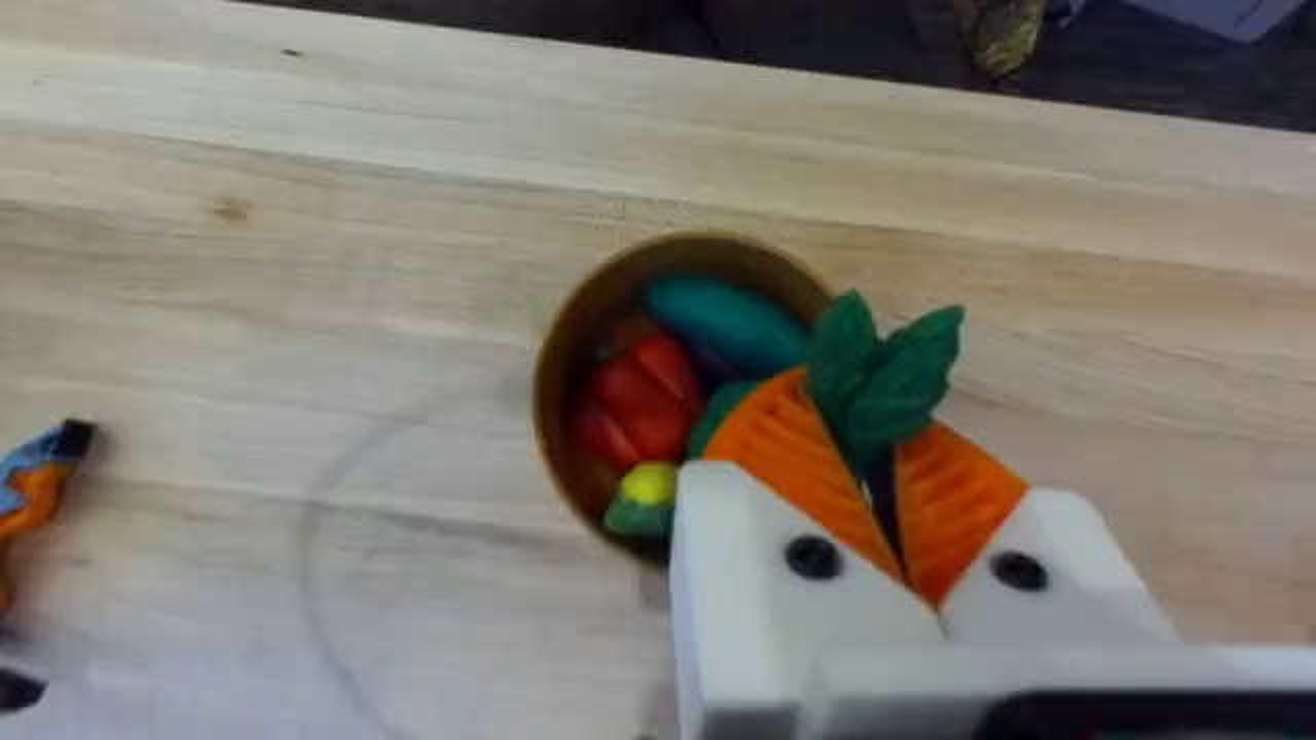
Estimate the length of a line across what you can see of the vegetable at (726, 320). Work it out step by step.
True size ≈ 3.0 cm
Opposite edges: (709, 350), (744, 290)
Size in pixels = √((744 − 709)² + (350 − 290)²) = 69 px
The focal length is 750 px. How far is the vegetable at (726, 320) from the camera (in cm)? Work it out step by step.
Depth = focal length × true size / size in pixels = 750 × 3.0 / 69 = 32.6 cm
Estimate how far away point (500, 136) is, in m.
0.422
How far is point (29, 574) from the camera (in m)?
0.376
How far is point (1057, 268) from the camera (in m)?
0.413
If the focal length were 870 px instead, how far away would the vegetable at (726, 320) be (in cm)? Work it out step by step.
Depth = focal length × true size / size in pixels = 870 × 3.0 / 69 = 37.8 cm
